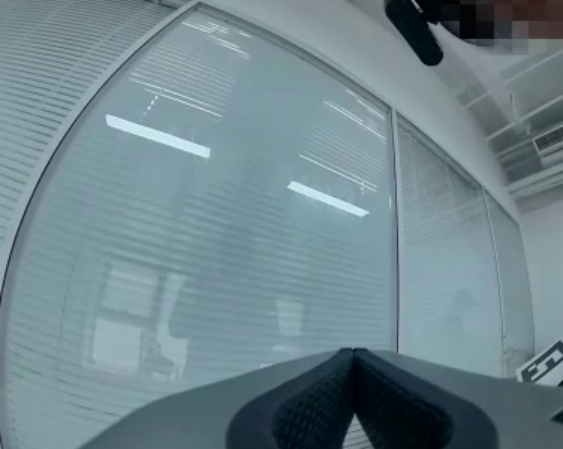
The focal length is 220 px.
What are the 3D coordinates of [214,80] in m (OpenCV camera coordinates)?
(-0.228, -0.448, 0.672)

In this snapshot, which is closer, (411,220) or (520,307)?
(411,220)

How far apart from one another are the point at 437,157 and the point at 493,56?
4.341 ft

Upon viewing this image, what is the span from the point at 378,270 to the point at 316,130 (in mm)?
523

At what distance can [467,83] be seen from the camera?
147.0cm

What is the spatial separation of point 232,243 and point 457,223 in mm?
1095

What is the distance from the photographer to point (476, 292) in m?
0.844

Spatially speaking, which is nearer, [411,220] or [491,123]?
[411,220]

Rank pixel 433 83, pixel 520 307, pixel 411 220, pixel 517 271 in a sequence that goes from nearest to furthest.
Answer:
pixel 411 220 → pixel 520 307 → pixel 517 271 → pixel 433 83

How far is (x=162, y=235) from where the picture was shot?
50.1 cm

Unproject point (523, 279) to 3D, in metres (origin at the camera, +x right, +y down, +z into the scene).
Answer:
(2.055, 0.464, 1.201)

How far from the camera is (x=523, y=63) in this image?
100.3 cm

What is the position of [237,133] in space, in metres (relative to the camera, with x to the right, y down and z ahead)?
(-0.132, -0.255, 0.644)

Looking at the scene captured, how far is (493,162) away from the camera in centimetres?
159.8

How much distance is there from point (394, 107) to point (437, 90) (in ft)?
3.202

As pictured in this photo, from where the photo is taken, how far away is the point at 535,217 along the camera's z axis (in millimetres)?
1418

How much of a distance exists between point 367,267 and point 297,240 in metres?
0.246

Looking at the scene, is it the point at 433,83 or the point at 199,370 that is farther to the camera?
the point at 433,83

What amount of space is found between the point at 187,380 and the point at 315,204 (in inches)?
21.54

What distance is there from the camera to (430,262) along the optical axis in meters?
0.766

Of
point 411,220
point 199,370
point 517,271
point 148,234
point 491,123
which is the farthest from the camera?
point 491,123

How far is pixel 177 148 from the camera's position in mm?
570

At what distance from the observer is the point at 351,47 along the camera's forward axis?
1.042 m
